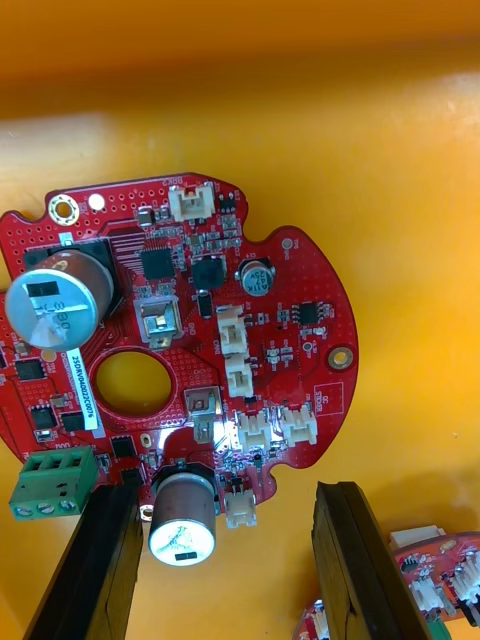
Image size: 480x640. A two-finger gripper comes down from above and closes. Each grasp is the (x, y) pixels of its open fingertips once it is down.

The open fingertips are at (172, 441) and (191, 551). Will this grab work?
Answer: Yes

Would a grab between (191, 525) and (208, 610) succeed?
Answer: No

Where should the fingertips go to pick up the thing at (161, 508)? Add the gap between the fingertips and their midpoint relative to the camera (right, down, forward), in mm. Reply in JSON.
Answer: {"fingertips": [[112, 502], [254, 499]], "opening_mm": 39, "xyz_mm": [-13, 52, 107]}

